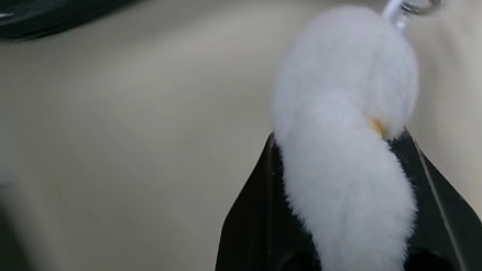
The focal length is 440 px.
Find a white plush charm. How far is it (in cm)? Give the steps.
Pixel: (346, 90)
Edges: (284, 175), (405, 176)
Span in pixels = √((405 − 284)² + (176 − 175)²) = 121 px
Physical span ≈ 1.8 cm
Distance from the camera = focal length × physical span / span in pixels = 440 × 1.8 / 121 = 6.5 cm
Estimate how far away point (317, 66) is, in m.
0.074
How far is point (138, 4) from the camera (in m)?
0.158
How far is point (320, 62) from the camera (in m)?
0.074
